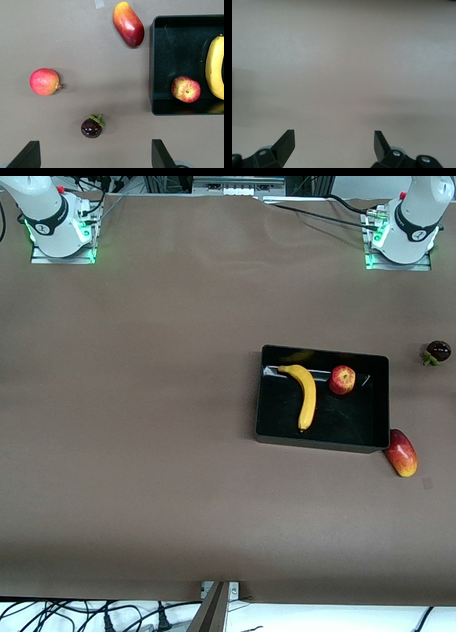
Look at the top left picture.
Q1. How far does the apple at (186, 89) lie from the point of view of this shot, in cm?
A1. 49.3

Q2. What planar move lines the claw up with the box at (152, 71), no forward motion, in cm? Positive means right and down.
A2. (11.8, -4.0)

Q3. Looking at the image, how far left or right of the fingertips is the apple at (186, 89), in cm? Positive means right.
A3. 21.2

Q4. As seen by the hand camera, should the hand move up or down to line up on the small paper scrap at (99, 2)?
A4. up

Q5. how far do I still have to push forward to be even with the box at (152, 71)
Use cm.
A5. 30.9

